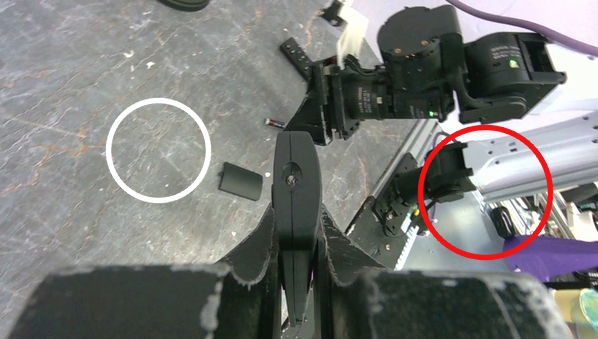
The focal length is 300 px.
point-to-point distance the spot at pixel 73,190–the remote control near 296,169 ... 296 mm.
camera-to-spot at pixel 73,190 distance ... 288 mm.
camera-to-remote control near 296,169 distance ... 90 mm.
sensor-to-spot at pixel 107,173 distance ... 310 mm.
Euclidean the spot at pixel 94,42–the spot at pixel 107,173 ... 156 mm.
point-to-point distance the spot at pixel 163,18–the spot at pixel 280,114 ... 206 mm.
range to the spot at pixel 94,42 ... 342 mm.
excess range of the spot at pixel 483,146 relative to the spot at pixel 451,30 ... 220 mm.
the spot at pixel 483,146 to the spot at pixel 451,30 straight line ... 283 mm.
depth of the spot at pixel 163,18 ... 405 mm.
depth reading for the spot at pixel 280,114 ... 481 mm.
